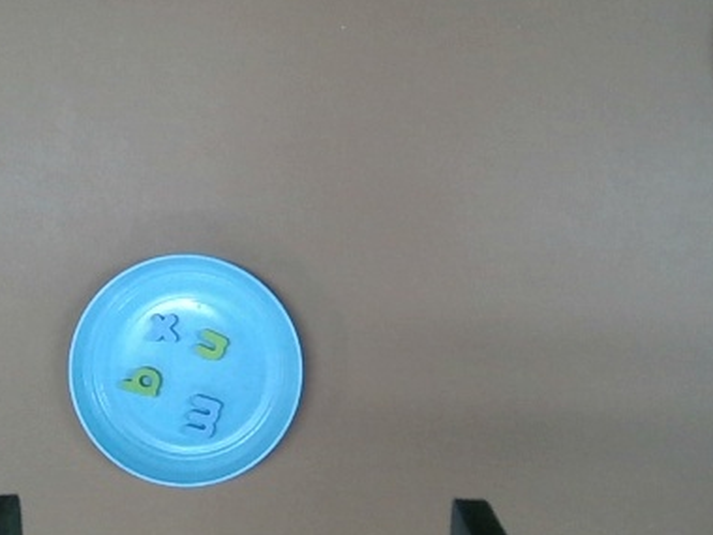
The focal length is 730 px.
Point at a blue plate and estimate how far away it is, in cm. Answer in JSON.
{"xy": [186, 350], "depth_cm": 64.0}
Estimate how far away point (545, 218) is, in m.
0.649
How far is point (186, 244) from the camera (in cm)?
64.4
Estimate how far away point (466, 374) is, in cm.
64.9
